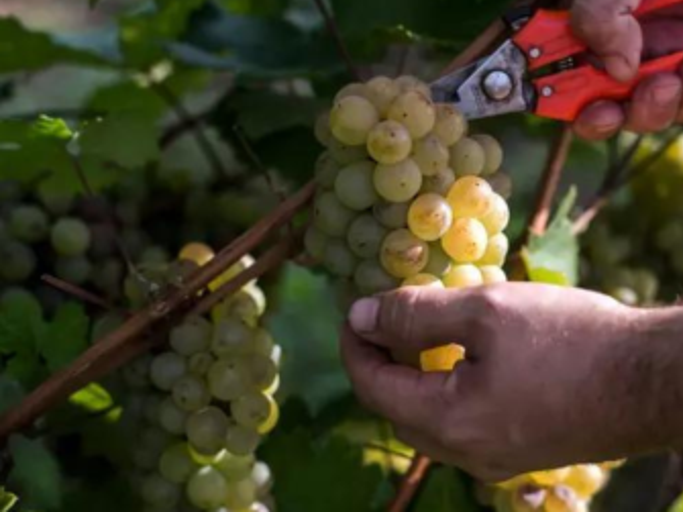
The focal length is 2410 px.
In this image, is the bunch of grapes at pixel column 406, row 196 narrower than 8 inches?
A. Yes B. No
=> A. Yes
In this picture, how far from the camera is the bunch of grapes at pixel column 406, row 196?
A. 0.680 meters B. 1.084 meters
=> B. 1.084 meters
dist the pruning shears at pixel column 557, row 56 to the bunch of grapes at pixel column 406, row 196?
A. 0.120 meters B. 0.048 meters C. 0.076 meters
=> A. 0.120 meters
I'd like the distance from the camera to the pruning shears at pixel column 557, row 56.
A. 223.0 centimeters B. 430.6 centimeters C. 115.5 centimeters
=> C. 115.5 centimeters
